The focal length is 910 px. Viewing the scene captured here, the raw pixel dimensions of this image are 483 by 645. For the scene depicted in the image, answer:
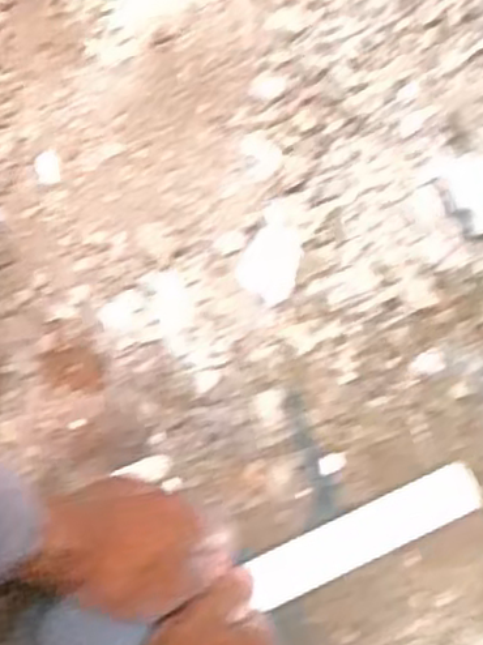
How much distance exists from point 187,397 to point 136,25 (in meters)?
0.27

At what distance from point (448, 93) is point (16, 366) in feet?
1.21

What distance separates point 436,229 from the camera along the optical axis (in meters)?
0.66

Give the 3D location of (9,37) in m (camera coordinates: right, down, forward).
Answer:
(-0.194, -0.238, 0.731)

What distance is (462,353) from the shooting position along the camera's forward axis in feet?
2.25

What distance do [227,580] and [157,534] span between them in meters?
0.10

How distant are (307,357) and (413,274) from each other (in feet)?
0.32

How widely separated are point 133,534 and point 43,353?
208mm

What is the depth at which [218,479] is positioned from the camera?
672mm

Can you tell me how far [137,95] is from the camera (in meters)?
0.65

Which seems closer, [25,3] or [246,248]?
[246,248]

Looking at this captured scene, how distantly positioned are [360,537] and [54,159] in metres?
0.35

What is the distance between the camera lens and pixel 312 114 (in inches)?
25.34

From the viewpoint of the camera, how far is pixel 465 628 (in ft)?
2.08

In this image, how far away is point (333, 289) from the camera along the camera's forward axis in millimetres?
676

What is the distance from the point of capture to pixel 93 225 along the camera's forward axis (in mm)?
666

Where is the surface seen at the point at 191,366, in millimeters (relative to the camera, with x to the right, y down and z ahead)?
(-36, 29, 659)

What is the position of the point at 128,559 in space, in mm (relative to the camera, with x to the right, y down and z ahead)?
(-59, 120, 495)

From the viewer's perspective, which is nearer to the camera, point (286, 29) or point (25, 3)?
point (286, 29)

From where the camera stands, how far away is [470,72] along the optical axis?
659 mm
